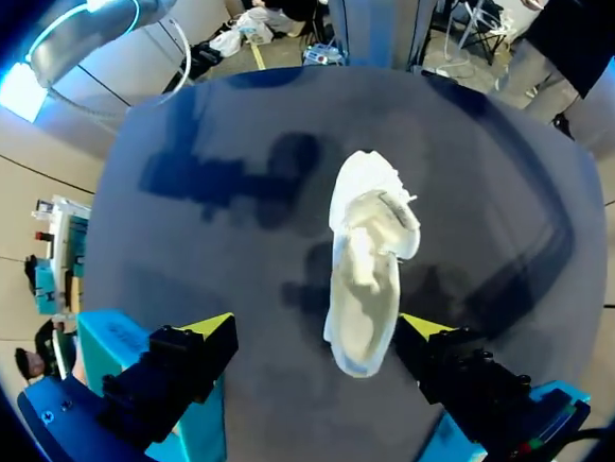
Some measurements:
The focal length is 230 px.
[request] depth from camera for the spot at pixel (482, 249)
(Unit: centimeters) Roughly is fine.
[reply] 28 centimeters
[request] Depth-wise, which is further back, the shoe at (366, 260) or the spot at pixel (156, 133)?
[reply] the spot at pixel (156, 133)
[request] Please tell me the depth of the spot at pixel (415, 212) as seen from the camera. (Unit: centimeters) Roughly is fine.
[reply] 31 centimeters
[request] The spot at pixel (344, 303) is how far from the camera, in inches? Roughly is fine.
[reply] 9 inches
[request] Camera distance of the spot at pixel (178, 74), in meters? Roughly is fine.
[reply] 1.56 meters
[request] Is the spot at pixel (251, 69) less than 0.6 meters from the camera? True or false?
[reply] false
